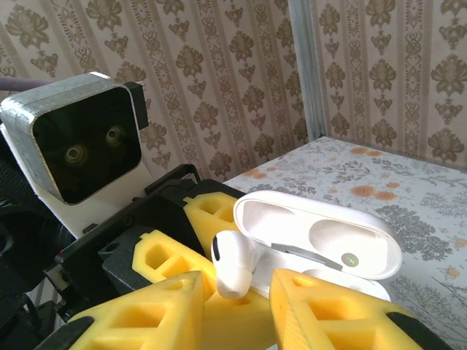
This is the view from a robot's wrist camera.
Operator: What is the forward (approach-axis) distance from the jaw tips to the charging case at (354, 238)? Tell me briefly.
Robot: About 0.5 cm along the axis.
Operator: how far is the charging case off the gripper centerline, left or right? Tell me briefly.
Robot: Just about 3.8 cm to the right.
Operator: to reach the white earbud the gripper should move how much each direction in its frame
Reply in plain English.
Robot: Approximately 0.2 cm to the left, 1.2 cm up and 0.1 cm forward.
